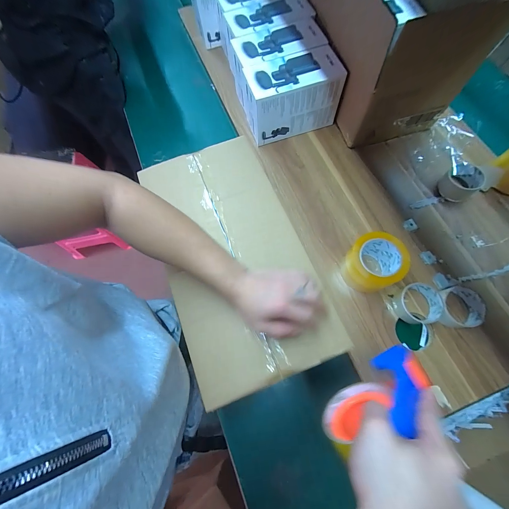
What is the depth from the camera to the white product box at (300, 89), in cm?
66.7
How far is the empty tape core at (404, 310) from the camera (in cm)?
53.2
